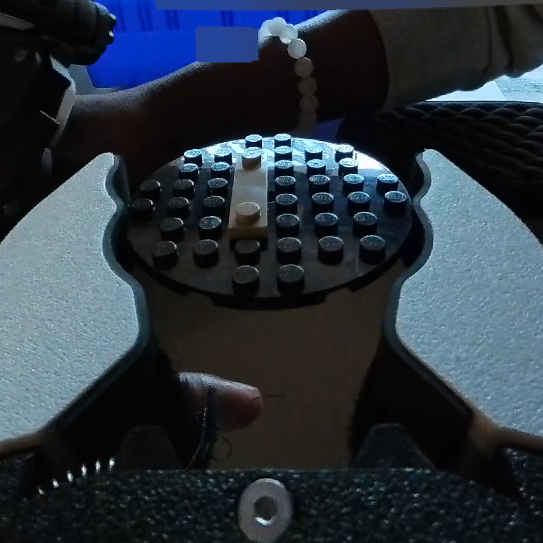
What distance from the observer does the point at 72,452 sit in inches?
2.75

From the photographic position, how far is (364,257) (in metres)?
0.10

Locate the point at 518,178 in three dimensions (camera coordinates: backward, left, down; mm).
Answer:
(-263, -140, -55)

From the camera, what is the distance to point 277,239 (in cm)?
10.7

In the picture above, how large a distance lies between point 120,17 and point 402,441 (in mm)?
408

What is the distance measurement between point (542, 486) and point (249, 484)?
34mm

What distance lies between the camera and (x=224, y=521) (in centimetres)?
5.5

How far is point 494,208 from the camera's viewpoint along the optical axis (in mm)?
100

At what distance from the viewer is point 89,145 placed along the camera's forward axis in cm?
20.6

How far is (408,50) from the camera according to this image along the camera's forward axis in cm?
25.1

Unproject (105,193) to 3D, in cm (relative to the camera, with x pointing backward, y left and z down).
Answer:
(-10.4, 3.8, -1.8)

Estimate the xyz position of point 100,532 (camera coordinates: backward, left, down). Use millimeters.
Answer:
(-54, 18, 26)

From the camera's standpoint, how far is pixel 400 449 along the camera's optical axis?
6.3 centimetres

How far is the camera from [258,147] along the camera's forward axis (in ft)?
0.43
